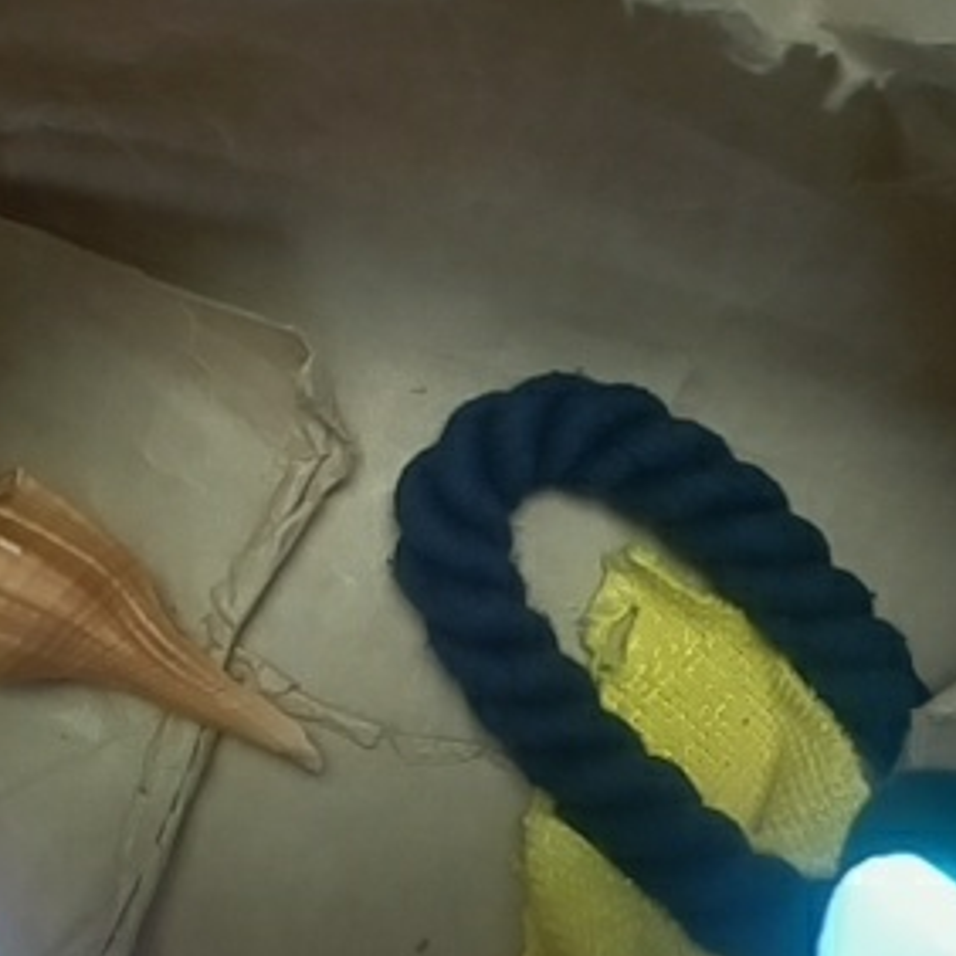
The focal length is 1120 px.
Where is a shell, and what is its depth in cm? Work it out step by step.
Location: (38, 591)
Edges: (45, 683), (89, 519)
Size in pixels = √((89 − 45)² + (683 − 519)²) = 170 px
True size ≈ 2.6 cm
Depth = focal length × true size ÷ size in pixels = 1120 × 2.6 ÷ 170 = 17.1 cm
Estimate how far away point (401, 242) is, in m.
0.18
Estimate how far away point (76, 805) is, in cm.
17.9
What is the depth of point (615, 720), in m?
0.17
